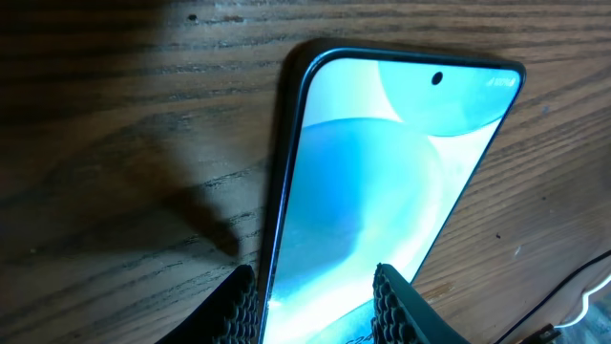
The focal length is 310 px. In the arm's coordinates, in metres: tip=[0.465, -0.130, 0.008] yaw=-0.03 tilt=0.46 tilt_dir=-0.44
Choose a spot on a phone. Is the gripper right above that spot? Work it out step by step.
Phone: pixel (391, 113)
Spot straight below the gripper: (296, 267)
Error right in the image ≈ 0.026 m
Error up in the image ≈ 0.050 m
Image right, in the arm's axes = (cos(yaw), sin(yaw)) = (cos(-0.03), sin(-0.03)) = (1.000, -0.030)
Image up, in the arm's axes = (-sin(yaw), cos(yaw)) = (0.030, 1.000)
Move = error right × image right + error up × image up = 0.026 × (1.000, -0.030) + 0.050 × (0.030, 1.000) = (0.028, 0.049) m
Target = tip + move = (0.465, -0.130) + (0.028, 0.049) = (0.493, -0.081) m
Length of the move = √(0.028² + 0.049²) = 0.056 m
Lined up (within 0.02 m)? 0.056 ≥ 0.02, so no
